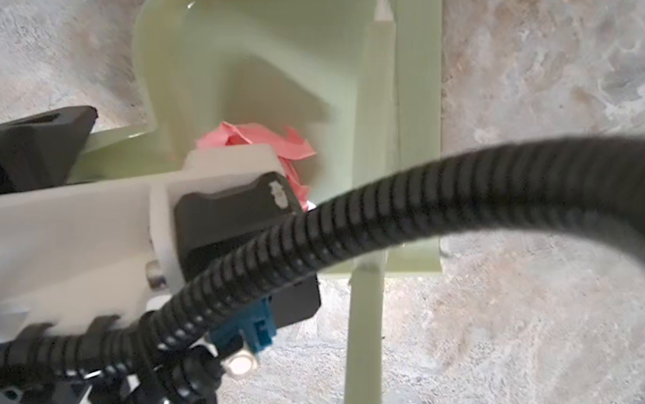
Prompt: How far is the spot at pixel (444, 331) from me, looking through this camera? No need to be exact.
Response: 10 inches

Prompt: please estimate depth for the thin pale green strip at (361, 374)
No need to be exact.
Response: 4 inches

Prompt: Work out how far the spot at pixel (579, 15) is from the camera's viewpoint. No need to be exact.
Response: 7 inches

